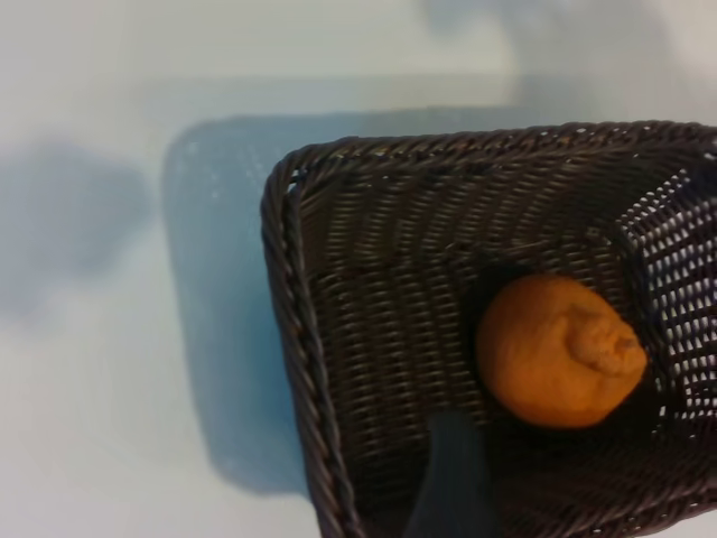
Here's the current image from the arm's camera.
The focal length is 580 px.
Order the basket seen at (294, 291) and the surface at (371, 344) by distance to the camera: which is closest? the basket seen at (294, 291)
Is the orange seen at (557, 351) more distant from the camera than 10 cm? yes
distance from camera to the surface at (65, 30)? Report lengths in centimetres. Roughly is fine. 25 cm
Need depth of the surface at (502, 311) from the camera. Report lengths in centimetres. Roughly is fine. 28 cm
What is the depth value of the surface at (249, 335)? Report lengths in centimetres. Roughly is fine. 26 cm
In three-dimensional space, how far apart are the basket seen at (294, 291) and the orange seen at (557, 351)? Report lengths in centimetres. Roughly is fine. 12 cm
